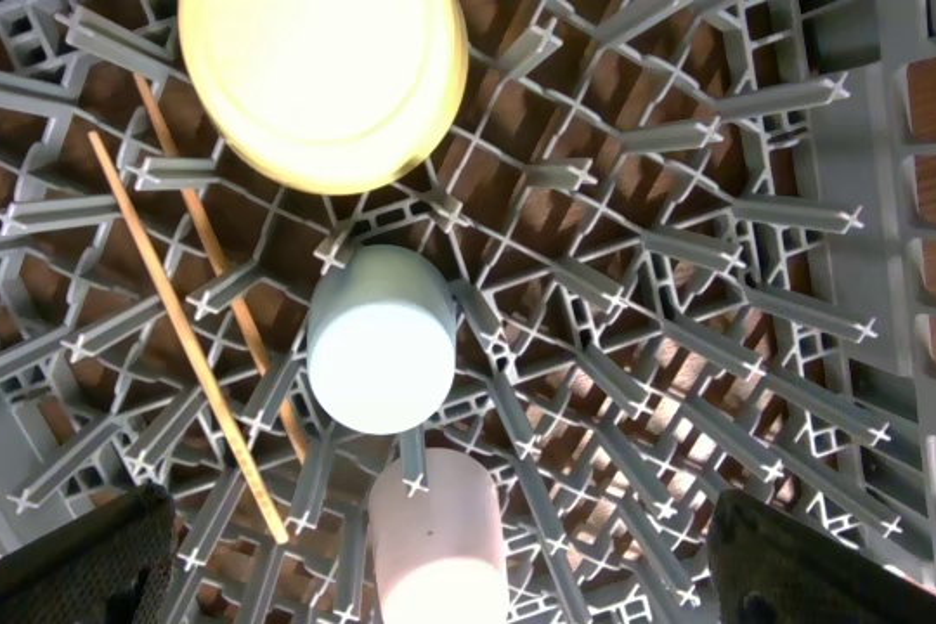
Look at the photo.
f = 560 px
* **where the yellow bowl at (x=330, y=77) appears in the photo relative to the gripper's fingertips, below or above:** above
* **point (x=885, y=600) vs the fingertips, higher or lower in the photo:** lower
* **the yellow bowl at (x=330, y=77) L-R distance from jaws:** 4 cm left
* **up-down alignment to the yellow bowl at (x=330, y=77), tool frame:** 6 cm up
